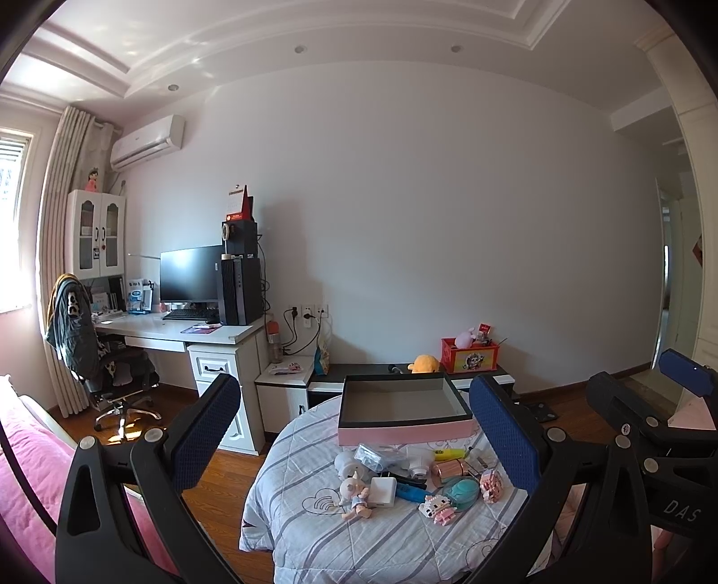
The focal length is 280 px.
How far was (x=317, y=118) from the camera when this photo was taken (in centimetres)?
156.7

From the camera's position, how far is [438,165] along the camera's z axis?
61.71 inches

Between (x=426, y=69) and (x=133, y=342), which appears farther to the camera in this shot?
(x=426, y=69)

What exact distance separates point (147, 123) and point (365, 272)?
239.5 cm

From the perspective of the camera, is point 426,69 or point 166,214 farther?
point 166,214

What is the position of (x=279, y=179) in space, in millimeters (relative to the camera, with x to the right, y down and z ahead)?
(-469, -744, 1627)

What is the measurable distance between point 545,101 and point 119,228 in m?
3.72

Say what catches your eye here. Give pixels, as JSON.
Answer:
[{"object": "striped cloth", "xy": [314, 535]}, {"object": "office chair", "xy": [99, 360]}, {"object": "pink bed", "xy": [36, 449]}]

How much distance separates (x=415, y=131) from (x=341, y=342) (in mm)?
1455

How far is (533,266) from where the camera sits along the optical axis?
1.60 metres

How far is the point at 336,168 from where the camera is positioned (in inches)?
63.14

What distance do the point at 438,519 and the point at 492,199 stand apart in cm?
178.5

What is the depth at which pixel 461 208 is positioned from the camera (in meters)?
1.59

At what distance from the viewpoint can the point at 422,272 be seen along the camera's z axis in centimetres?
164.7

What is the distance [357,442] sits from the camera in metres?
0.50

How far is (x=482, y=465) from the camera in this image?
38.6 cm

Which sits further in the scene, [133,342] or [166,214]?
[166,214]

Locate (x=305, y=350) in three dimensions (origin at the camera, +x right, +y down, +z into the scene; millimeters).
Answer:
(-297, 347, 1714)
